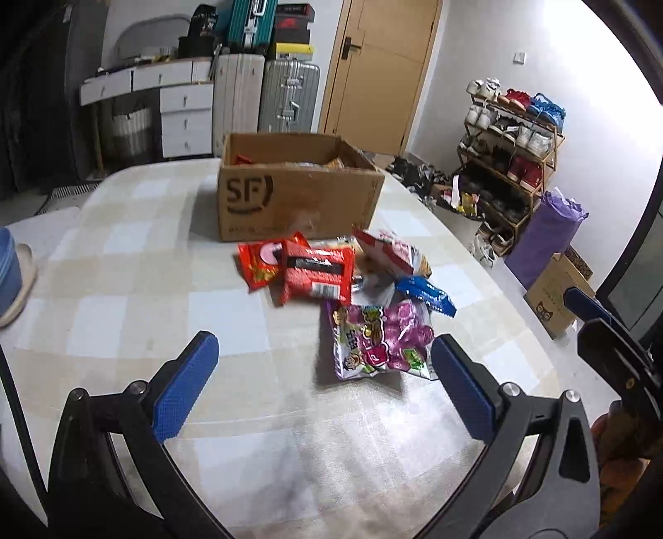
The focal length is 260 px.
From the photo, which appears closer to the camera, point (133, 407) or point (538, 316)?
point (133, 407)

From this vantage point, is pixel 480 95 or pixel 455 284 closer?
pixel 455 284

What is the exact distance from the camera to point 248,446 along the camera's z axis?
16.4cm

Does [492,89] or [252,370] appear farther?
[492,89]

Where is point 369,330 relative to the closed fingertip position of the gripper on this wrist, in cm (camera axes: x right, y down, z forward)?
(4.3, 3.1, 10.5)

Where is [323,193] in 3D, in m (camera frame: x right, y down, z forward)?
(-0.002, -0.090, 0.332)

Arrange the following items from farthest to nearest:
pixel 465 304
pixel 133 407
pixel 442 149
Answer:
pixel 442 149 → pixel 465 304 → pixel 133 407

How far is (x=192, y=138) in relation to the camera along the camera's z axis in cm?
146.7

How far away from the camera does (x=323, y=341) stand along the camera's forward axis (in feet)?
0.850

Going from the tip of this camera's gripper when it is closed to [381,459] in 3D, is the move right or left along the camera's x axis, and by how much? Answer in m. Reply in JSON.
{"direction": "right", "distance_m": 0.051}

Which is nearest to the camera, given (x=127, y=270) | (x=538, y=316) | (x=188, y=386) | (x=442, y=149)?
(x=188, y=386)

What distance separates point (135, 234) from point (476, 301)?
552 millimetres

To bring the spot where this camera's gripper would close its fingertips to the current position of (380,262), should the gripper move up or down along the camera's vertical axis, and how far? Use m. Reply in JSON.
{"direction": "up", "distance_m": 0.033}

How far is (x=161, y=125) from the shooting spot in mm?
1320

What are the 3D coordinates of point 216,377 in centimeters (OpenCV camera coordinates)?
(-10.1, 10.9, 20.6)

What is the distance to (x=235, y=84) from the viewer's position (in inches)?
50.89

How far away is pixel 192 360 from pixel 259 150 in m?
0.414

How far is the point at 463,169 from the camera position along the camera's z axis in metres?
1.766

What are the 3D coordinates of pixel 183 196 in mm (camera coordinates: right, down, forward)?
(-267, -123, 420)

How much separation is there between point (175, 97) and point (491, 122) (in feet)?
7.089

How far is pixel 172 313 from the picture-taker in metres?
0.244

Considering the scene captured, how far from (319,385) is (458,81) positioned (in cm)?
282.6

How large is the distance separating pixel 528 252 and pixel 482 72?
170.2cm

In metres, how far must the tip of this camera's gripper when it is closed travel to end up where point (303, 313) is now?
0.155

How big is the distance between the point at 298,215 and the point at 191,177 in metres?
0.313

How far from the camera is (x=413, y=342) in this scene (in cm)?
22.2

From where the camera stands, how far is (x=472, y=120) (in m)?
1.422
